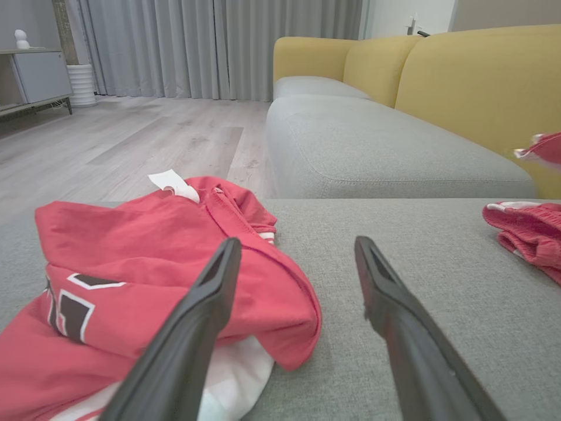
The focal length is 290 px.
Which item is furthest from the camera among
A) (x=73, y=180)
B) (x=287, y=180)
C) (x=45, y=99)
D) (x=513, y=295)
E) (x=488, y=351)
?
(x=45, y=99)

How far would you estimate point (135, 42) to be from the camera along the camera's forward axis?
3172mm

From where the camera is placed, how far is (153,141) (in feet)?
6.127

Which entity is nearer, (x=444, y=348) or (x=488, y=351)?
(x=444, y=348)

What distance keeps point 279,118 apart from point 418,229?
0.918 metres

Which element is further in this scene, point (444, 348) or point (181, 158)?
point (181, 158)

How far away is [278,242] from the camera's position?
276mm

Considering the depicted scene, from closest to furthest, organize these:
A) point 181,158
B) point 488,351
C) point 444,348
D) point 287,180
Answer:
1. point 444,348
2. point 488,351
3. point 287,180
4. point 181,158

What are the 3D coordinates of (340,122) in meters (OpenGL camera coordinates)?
(0.177, 0.258, -0.842)

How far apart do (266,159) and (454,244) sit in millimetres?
1418

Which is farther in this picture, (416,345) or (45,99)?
(45,99)

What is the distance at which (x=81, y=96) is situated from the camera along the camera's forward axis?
2669mm

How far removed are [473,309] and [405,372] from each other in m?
0.182

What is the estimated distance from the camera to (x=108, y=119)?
2.345 m

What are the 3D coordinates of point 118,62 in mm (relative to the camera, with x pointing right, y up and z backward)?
(-1780, 1624, -3245)

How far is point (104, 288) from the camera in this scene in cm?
15.8

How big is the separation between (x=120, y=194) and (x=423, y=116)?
4.330ft

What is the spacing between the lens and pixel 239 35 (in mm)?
3193

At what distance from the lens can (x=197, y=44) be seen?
3.208 m

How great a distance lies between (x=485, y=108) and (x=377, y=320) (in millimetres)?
1035

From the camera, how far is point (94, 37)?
312.4cm

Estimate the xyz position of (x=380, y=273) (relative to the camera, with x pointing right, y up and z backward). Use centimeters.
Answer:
(3.1, -2.0, -8.7)

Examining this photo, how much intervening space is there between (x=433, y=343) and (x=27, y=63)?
9.101 ft
